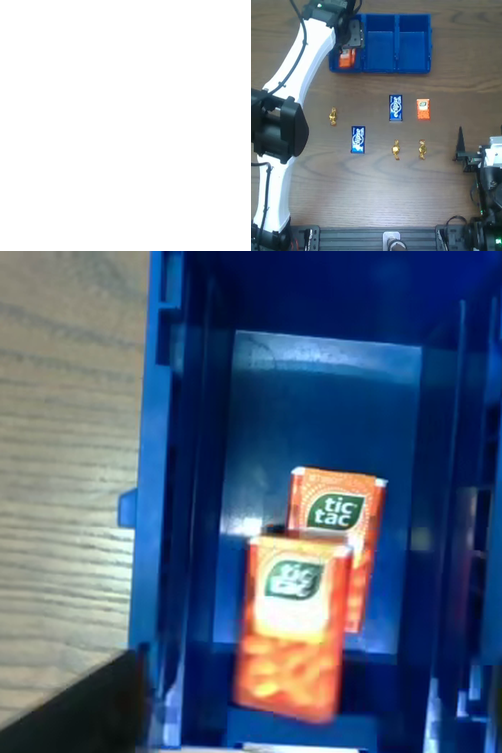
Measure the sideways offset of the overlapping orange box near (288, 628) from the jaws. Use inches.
left by 0.4 inches
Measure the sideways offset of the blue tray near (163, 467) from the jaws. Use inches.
left by 1.4 inches
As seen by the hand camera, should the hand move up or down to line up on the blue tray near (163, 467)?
up
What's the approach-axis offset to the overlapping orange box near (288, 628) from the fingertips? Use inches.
roughly 2.0 inches
